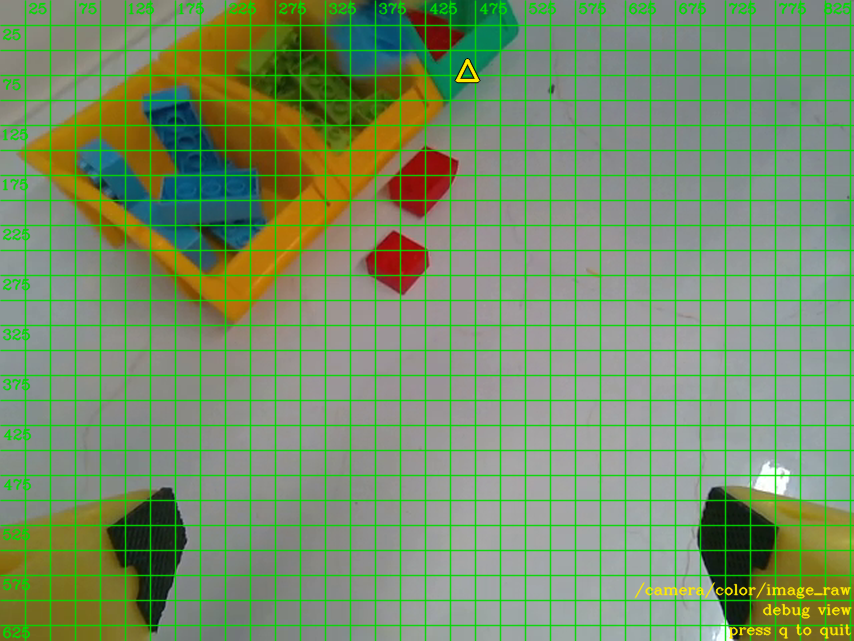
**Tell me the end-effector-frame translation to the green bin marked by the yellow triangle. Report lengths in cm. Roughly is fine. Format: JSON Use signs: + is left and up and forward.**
{"left_cm": -3, "up_cm": 7, "forward_cm": 41}

